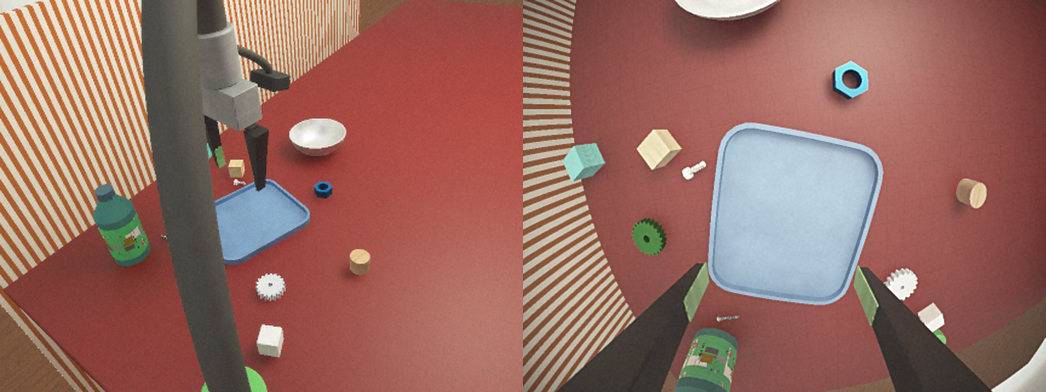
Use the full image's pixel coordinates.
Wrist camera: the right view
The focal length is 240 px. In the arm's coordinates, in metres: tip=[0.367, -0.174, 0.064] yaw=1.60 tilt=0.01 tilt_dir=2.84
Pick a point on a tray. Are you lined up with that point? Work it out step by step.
Tray: pixel (790, 213)
Where the gripper would land: (782, 223)
Gap right in the image ≈ 0.008 m
Gap up in the image ≈ 0.012 m
Image right, in the arm's axes = (cos(yaw), sin(yaw)) = (cos(1.60), sin(1.60)) = (-0.029, 1.000)
Image up, in the arm's axes = (-sin(yaw), cos(yaw)) = (-1.000, -0.029)
Move = gap right × image right + gap up × image up = 0.008 × (-0.029, 1.000) + 0.012 × (-1.000, -0.029) = (-0.012, 0.008) m
Target = tip + move = (0.367, -0.174) + (-0.012, 0.008) = (0.355, -0.166) m
Distance to move = √((-0.012)² + 0.008²) = 0.014 m
Lined up (within 0.02 m)? 0.014 < 0.02, so yes
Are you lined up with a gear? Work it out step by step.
Gear: pixel (653, 233)
Where the gripper would land: (782, 223)
Gap right in the image ≈ -0.150 m
Gap up in the image ≈ -0.014 m
Image right, in the arm's axes = (cos(yaw), sin(yaw)) = (cos(1.60), sin(1.60)) = (-0.029, 1.000)
Image up, in the arm's axes = (-sin(yaw), cos(yaw)) = (-1.000, -0.029)
Move = gap right × image right + gap up × image up = -0.150 × (-0.029, 1.000) + (-0.014) × (-1.000, -0.029) = (0.018, -0.150) m
Target = tip + move = (0.367, -0.174) + (0.018, -0.150) = (0.385, -0.324) m
Distance to move = √(0.018² + (-0.150)²) = 0.151 m
Lined up (within 0.02 m)? 0.151 ≥ 0.02, so no
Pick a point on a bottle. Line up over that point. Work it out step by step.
Bottle: pixel (709, 362)
Where the gripper would land: (782, 223)
Gap right in the image ≈ -0.089 m
Gap up in the image ≈ -0.172 m
Image right, in the arm's axes = (cos(yaw), sin(yaw)) = (cos(1.60), sin(1.60)) = (-0.029, 1.000)
Image up, in the arm's axes = (-sin(yaw), cos(yaw)) = (-1.000, -0.029)
Move = gap right × image right + gap up × image up = -0.089 × (-0.029, 1.000) + (-0.172) × (-1.000, -0.029) = (0.175, -0.084) m
Target = tip + move = (0.367, -0.174) + (0.175, -0.084) = (0.542, -0.258) m
Distance to move = √(0.175² + (-0.084)²) = 0.194 m
Already lined up (within 0.02 m)? 0.194 ≥ 0.02, so no
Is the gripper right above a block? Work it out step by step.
Block: pixel (659, 148)
Where the gripper would land: (782, 223)
Gap right in the image ≈ -0.121 m
Gap up in the image ≈ 0.084 m
Image right, in the arm's axes = (cos(yaw), sin(yaw)) = (cos(1.60), sin(1.60)) = (-0.029, 1.000)
Image up, in the arm's axes = (-sin(yaw), cos(yaw)) = (-1.000, -0.029)
Move = gap right × image right + gap up × image up = -0.121 × (-0.029, 1.000) + 0.084 × (-1.000, -0.029) = (-0.080, -0.123) m
Target = tip + move = (0.367, -0.174) + (-0.080, -0.123) = (0.287, -0.297) m
Distance to move = √((-0.080)² + (-0.123)²) = 0.147 m
Lined up (within 0.02 m)? 0.147 ≥ 0.02, so no
